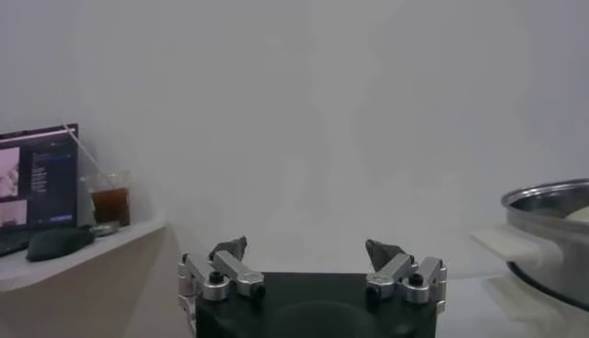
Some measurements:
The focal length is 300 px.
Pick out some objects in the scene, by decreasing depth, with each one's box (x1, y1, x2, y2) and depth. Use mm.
1. laptop: [0, 126, 77, 256]; 723 mm
2. glass of brown drink: [82, 171, 130, 232]; 657 mm
3. black computer mouse: [27, 227, 95, 262]; 469 mm
4. silver metal pot: [502, 179, 589, 308]; 259 mm

